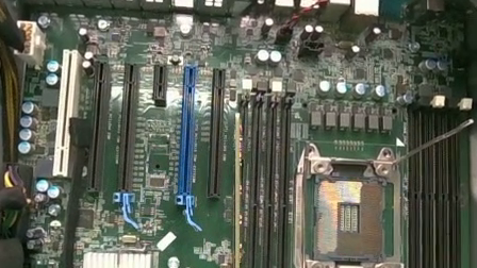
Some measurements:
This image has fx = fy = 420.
Say the depth of the green motherboard.

289 mm

The square socket less wide than 100 mm?

yes

Estimate how far from the lens the square socket is.

294 mm

